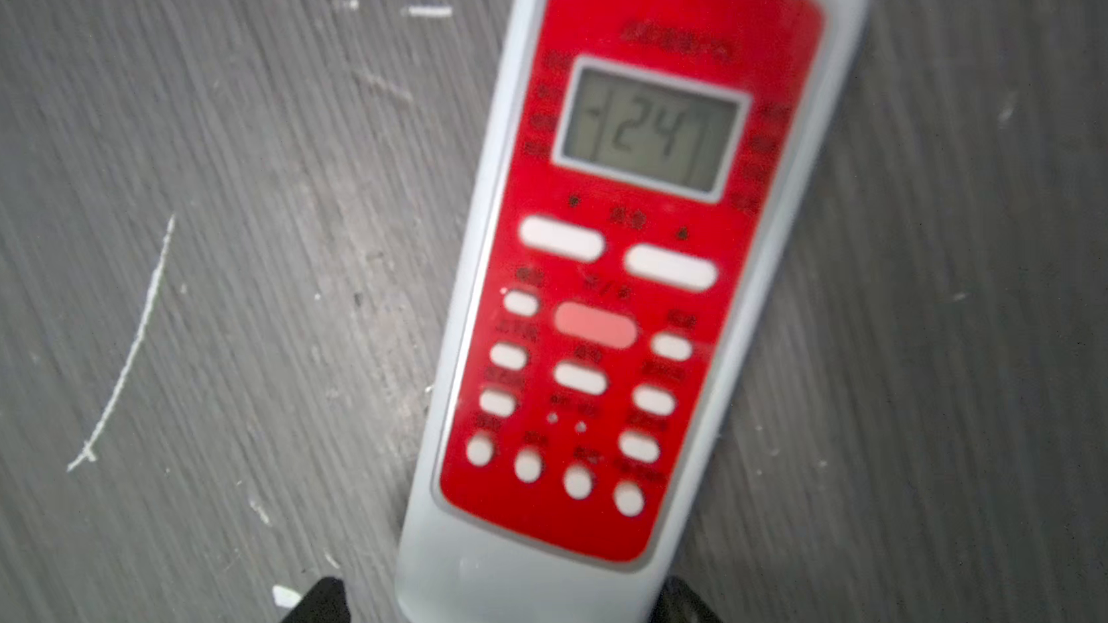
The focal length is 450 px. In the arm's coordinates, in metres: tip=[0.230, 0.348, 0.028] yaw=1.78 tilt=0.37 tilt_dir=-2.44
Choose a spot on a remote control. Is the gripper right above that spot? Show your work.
Remote control: pixel (624, 328)
Spot straight below the gripper: (499, 601)
Offset right in the image ~ 0.024 m
Offset up in the image ~ 0.055 m
Image right, in the arm's axes = (cos(yaw), sin(yaw)) = (cos(1.78), sin(1.78)) = (-0.208, 0.978)
Image up, in the arm's axes = (-sin(yaw), cos(yaw)) = (-0.978, -0.208)
Move = offset right * image right + offset up * image up = 0.024 * (-0.208, 0.978) + 0.055 * (-0.978, -0.208) = (-0.059, 0.012) m
Target = tip + move = (0.230, 0.348) + (-0.059, 0.012) = (0.171, 0.360) m
Length of the move = sqrt((-0.059)**2 + 0.012**2) = 0.060 m
Lined up (within 0.02 m)? 0.060 >= 0.02, so no
